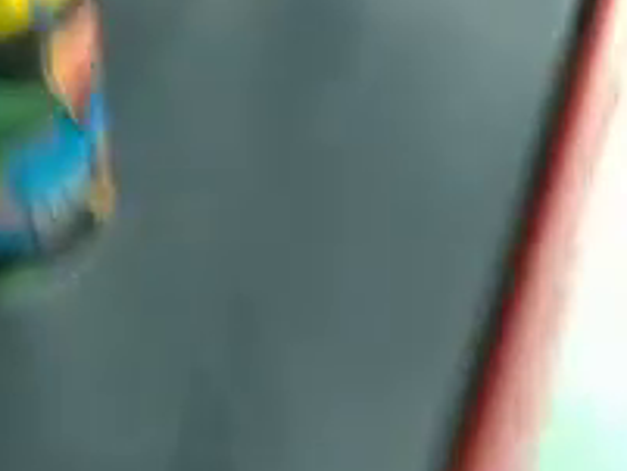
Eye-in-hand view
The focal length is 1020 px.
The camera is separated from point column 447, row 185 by 33.9 centimeters.
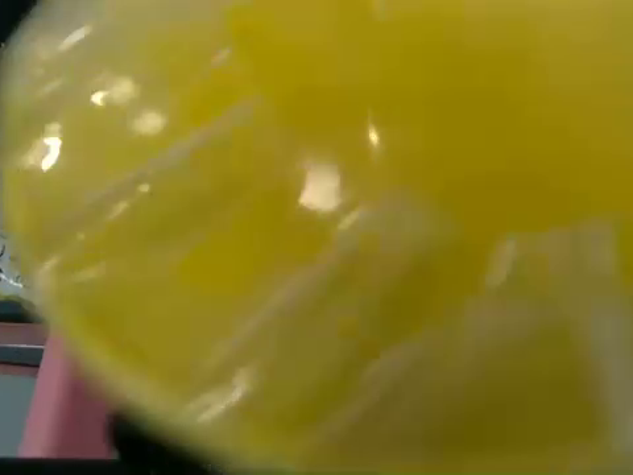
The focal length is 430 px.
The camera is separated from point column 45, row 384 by 13.5 centimeters.
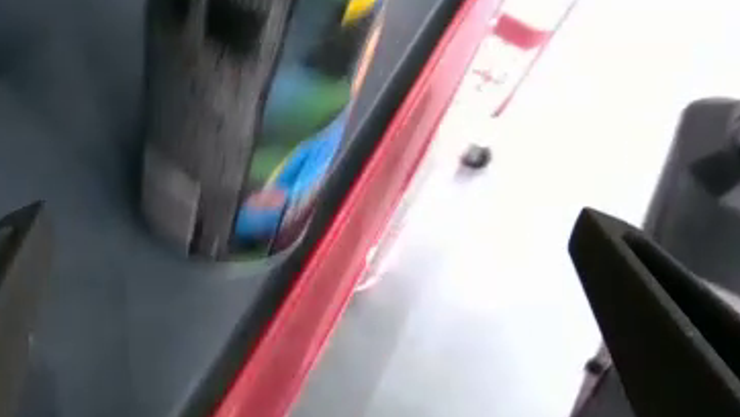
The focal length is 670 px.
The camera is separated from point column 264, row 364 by 22.3 centimeters.
